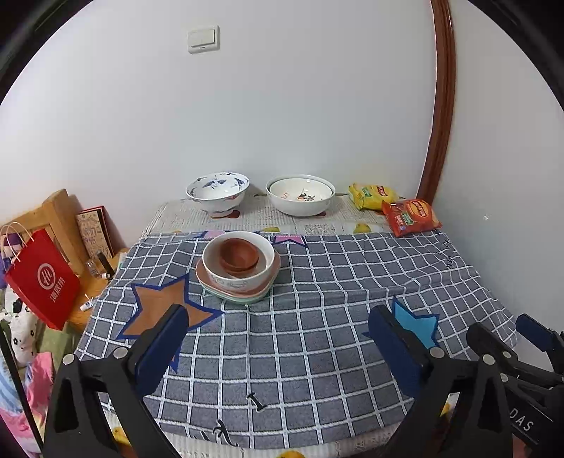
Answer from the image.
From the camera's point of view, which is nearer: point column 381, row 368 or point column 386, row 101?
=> point column 381, row 368
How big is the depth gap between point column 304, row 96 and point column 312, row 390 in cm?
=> 28.1 cm
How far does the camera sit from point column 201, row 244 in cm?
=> 47.7 cm
